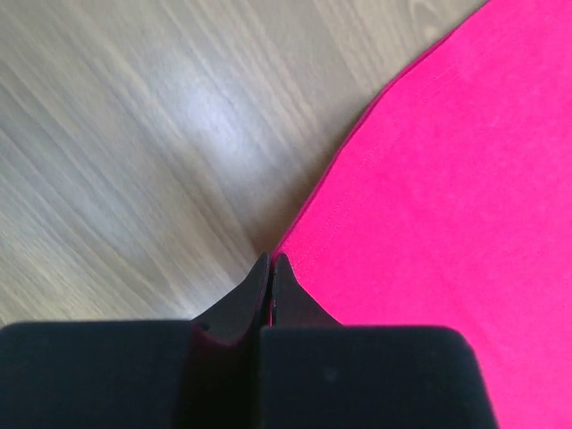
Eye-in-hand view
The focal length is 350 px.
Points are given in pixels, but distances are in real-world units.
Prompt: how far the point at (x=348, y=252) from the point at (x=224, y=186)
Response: 0.088m

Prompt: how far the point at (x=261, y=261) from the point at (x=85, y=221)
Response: 0.101m

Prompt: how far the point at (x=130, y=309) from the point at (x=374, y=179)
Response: 0.160m

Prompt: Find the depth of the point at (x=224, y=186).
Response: 0.188m

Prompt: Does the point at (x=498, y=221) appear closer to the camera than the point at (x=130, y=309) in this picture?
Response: No

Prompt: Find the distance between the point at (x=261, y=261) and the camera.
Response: 0.133m

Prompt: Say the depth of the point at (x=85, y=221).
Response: 0.173m

